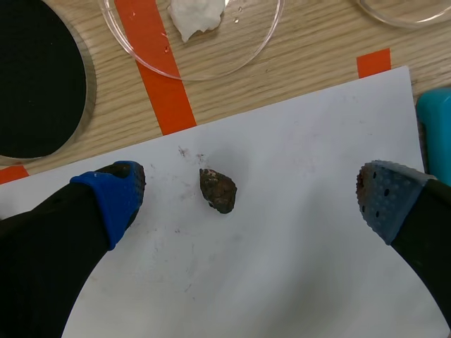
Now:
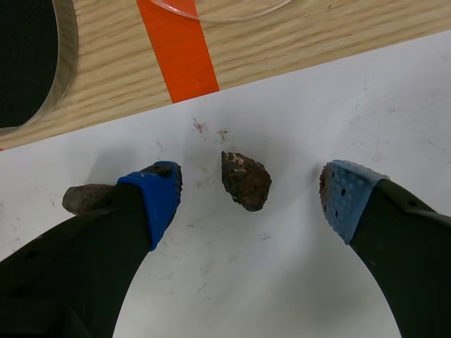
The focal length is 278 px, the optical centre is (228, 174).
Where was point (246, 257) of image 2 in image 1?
[223, 256]
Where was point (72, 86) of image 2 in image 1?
[89, 125]
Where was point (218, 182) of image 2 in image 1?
[198, 193]
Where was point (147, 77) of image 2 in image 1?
[145, 117]
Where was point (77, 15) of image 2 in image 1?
[97, 78]
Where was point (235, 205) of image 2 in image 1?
[212, 211]
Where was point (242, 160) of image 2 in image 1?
[214, 173]
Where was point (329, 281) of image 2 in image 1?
[291, 274]
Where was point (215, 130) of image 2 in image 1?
[194, 154]
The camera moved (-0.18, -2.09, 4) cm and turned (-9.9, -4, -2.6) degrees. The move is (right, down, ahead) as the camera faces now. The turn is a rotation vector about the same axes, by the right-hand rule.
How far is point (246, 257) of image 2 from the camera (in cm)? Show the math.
Same point in image 1: (223, 256)
Lens distortion: small
Without the rotation = (223, 256) rotated by (9.9, 4, 2.6) degrees = (240, 206)
Disparity in y = 206 − 257 = -51 px
Pixels from centre = 206 − 174 = 32 px
Depth = (focal length × move down − pixels from centre × move ahead) / disparity = (278 × (-2.09) − 32 × 4) / (-51) = (-581.02 − 128) / (-51) = -709.02 / (-51) = 13.9 cm
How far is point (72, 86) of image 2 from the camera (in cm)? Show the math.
Same point in image 1: (89, 125)
Lens distortion: small
Without the rotation = (89, 125) rotated by (9.9, 4, 2.6) degrees = (110, 70)
Disparity in x = 110 − 72 = 38 px
Pixels from centre = 110 − 228 = -118 px
Depth = (focal length × move right − pixels from centre × move ahead) / disparity = (278 × (-0.18) − (-118) × 4) / 38 = (-50.04 − (-472)) / 38 = 421.96 / 38 = 11.1 cm
